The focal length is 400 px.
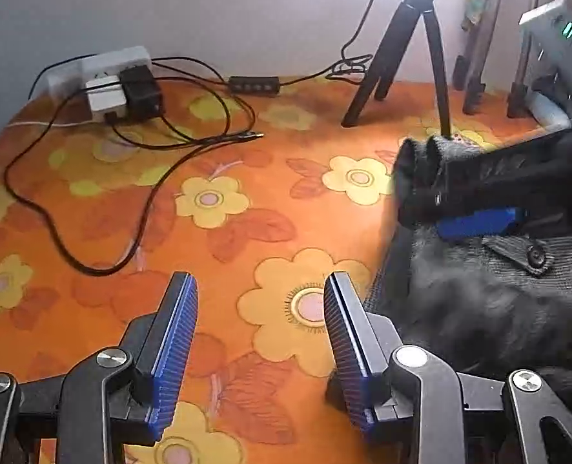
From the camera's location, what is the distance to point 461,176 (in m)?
0.17

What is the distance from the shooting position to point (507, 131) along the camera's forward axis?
47.2 cm

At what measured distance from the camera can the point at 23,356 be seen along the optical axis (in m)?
0.23

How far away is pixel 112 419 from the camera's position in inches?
2.60

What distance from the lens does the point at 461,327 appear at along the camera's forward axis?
0.693ft

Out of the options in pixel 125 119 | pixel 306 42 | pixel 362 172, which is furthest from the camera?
pixel 306 42

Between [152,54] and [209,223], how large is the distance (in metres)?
0.31

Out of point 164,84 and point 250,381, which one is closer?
point 250,381

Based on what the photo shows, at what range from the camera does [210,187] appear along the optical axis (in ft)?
1.18

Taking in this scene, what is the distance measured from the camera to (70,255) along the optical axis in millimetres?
293

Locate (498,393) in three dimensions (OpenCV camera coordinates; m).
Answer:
(0.046, 0.036, 0.072)

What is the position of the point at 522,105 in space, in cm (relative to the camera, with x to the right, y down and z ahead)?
(35.1, -17.2, 48.4)

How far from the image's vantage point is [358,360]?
83 mm

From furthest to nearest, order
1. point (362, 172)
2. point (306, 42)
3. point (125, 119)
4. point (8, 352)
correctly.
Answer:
point (306, 42), point (125, 119), point (362, 172), point (8, 352)

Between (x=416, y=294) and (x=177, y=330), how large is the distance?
0.18 metres

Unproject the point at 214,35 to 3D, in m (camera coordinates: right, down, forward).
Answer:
(-0.095, -0.262, 0.477)

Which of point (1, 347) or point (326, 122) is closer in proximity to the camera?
point (1, 347)

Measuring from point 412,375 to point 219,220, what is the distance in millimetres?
272

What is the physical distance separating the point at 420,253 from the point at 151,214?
0.729 feet

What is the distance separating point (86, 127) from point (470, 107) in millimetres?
507

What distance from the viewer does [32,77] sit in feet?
1.57

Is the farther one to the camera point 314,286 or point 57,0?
point 57,0

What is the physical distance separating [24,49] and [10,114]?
0.416 feet
